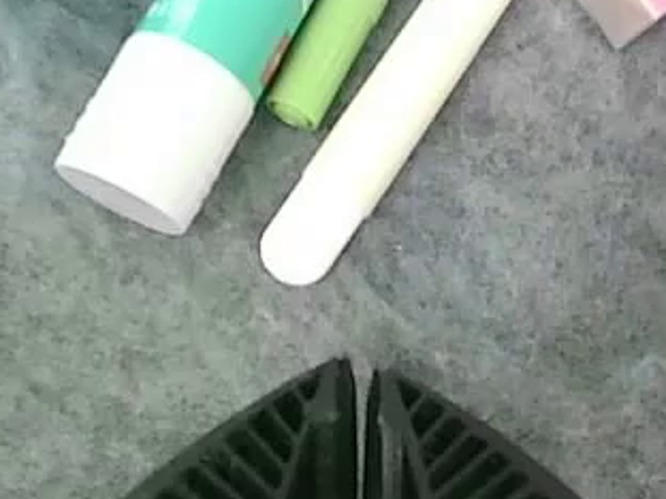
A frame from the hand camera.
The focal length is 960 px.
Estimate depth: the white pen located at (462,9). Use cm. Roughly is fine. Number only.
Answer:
15
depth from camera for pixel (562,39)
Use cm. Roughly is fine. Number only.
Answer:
17
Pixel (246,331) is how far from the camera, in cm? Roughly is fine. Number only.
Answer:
15
